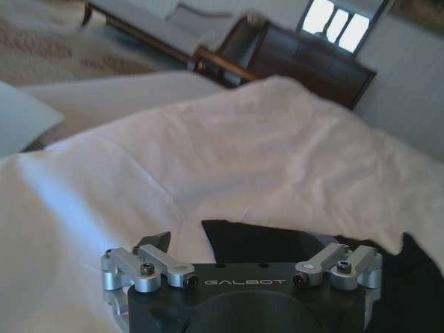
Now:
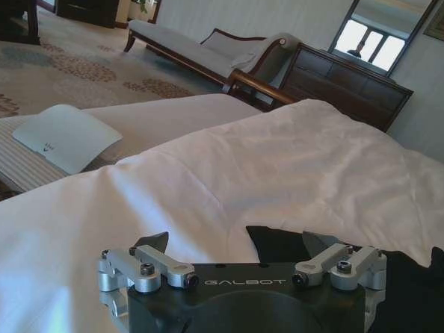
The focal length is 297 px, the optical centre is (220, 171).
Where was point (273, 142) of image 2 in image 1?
[237, 123]
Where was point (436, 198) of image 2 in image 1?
[401, 179]
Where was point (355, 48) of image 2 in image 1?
[321, 30]
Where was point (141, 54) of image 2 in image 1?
[100, 29]
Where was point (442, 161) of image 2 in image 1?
[402, 141]
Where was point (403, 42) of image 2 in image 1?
[367, 23]
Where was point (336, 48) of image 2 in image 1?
[303, 28]
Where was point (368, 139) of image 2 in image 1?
[336, 119]
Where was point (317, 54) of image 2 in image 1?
[284, 33]
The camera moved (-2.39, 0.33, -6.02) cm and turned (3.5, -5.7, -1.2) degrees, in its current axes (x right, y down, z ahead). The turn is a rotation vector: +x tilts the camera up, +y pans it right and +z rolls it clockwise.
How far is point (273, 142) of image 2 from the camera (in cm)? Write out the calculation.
Match in image 1: (237, 123)
Lens distortion: small
With the camera's turn undone = (237, 123) rotated by (-3.5, 5.7, 1.2) degrees = (267, 142)
Disparity in x = 267 - 273 = -6 px, too small to triangulate
Estimated depth ~ 67.7 cm
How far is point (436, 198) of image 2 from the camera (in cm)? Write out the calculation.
Match in image 1: (401, 179)
Lens distortion: small
With the camera's turn undone = (401, 179) rotated by (-3.5, 5.7, 1.2) degrees = (445, 203)
Disparity in x = 445 - 436 = 9 px, too small to triangulate
Estimated depth ~ 82.9 cm
